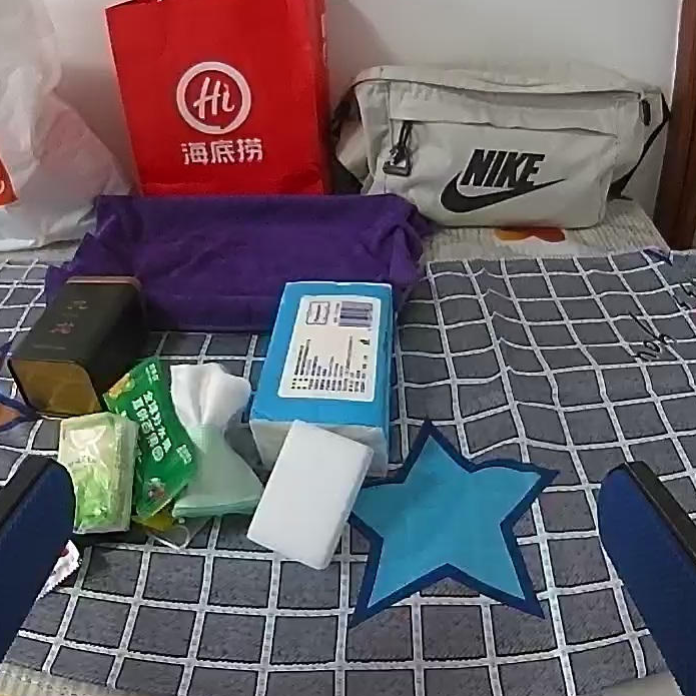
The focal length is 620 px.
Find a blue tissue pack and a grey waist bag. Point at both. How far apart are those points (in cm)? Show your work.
Blue tissue pack: at (326, 371), depth ≈ 42.4 cm
Grey waist bag: at (483, 148), depth ≈ 65.0 cm
Offset across the image ≈ 26.6 cm
Depth offset = 65.0 − 42.4 = 22.6 cm
Total distance = √(offset across the image² + depth offset²) = √(26.6² + 22.6²) = 34.9 cm
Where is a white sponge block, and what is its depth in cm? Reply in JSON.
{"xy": [315, 479], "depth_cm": 35.0}
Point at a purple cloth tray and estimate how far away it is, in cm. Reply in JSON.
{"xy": [215, 261], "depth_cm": 65.1}
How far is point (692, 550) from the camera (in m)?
0.075
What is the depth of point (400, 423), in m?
0.452
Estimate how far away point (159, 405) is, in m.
0.400
